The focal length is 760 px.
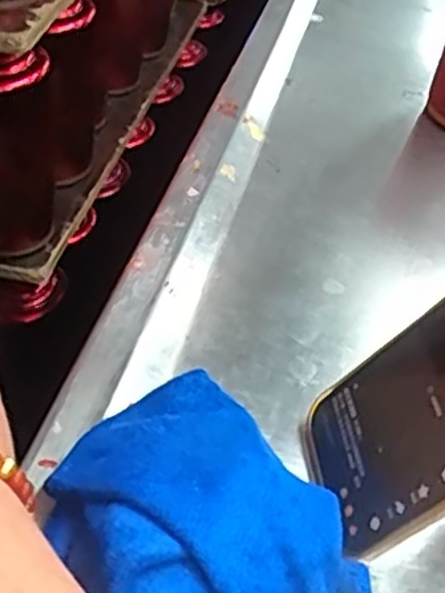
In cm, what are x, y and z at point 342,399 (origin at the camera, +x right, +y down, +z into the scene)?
(5.4, 4.6, 34.7)

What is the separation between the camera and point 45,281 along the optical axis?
0.649 metres

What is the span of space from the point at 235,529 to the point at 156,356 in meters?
0.121

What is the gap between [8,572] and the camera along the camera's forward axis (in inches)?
7.43

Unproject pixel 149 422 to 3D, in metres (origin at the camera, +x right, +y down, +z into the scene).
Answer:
(-0.031, 0.052, 0.326)

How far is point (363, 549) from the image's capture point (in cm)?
31.1

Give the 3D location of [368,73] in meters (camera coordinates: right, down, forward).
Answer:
(0.127, -0.192, 0.640)

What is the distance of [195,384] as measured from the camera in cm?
35.3

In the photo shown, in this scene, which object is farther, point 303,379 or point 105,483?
point 303,379

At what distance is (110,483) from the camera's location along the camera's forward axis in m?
0.286

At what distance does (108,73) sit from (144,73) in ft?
0.137

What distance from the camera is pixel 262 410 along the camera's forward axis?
36.9 centimetres

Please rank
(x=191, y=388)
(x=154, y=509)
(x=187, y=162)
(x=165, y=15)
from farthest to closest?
1. (x=165, y=15)
2. (x=187, y=162)
3. (x=191, y=388)
4. (x=154, y=509)

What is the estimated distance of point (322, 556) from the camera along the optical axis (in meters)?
0.285

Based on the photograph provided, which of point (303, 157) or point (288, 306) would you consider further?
point (303, 157)

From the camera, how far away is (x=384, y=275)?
1.461ft

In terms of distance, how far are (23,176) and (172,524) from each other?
379 millimetres

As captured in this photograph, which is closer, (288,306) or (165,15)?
(288,306)

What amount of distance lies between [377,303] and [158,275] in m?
0.124

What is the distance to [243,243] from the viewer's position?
44.6 cm

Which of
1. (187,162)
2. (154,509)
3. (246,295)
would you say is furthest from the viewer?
(187,162)

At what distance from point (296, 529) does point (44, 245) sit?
0.430m

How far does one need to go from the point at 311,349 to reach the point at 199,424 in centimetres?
9.4
